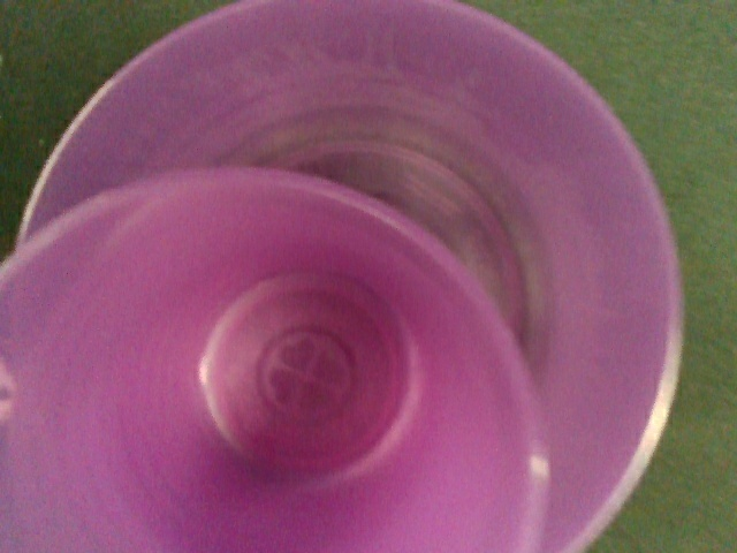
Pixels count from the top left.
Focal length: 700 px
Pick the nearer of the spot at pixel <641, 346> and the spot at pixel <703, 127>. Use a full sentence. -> Between the spot at pixel <641, 346> and the spot at pixel <703, 127>, the one more in the foreground is the spot at pixel <641, 346>.
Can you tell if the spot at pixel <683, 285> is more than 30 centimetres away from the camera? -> Nope.
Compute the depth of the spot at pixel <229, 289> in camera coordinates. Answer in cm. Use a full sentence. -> The camera depth at the spot at pixel <229, 289> is 15.9 centimetres.
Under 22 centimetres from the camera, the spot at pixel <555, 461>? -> Yep.
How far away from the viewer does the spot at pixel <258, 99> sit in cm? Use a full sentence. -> The spot at pixel <258, 99> appears at a camera distance of 15.3 centimetres.
